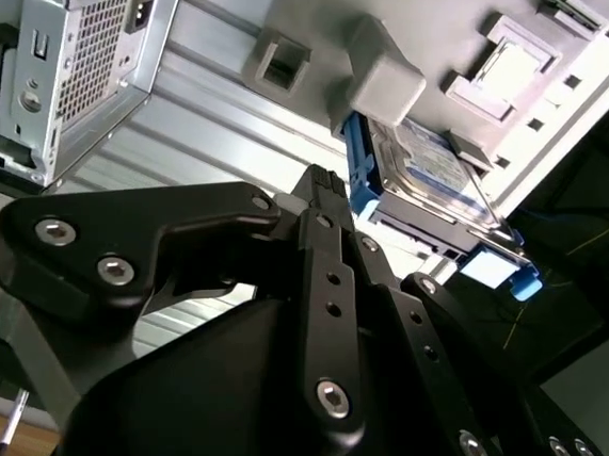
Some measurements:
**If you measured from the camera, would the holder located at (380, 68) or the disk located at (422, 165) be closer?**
Closer: the holder

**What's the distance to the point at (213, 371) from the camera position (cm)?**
It's 6.9 cm away.

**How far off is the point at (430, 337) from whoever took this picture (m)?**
0.092 m from the camera.

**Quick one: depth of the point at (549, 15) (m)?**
0.283 m from the camera.

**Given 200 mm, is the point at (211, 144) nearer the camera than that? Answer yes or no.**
no

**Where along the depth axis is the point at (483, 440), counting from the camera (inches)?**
2.8 in from the camera.

